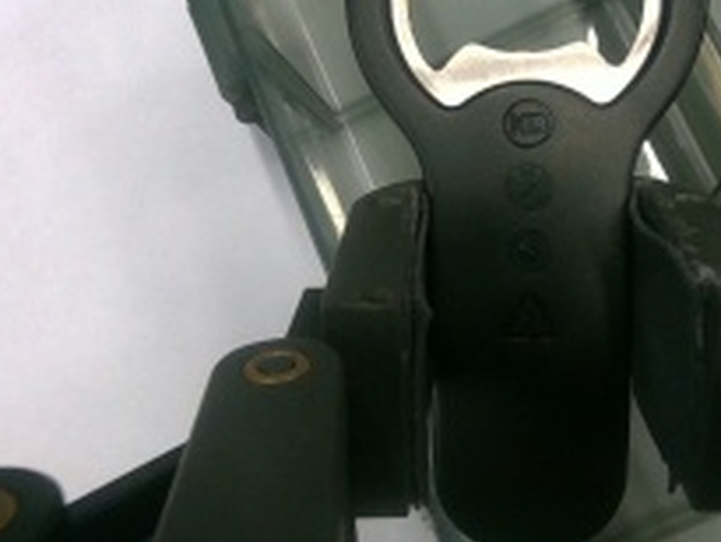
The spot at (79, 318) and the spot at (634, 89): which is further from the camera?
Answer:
The spot at (79, 318).
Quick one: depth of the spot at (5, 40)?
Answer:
19.0 centimeters.
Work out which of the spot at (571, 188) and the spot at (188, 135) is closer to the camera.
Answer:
The spot at (571, 188).
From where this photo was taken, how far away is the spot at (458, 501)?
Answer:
9.2 centimeters.
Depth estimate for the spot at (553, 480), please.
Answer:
8.9 centimeters.
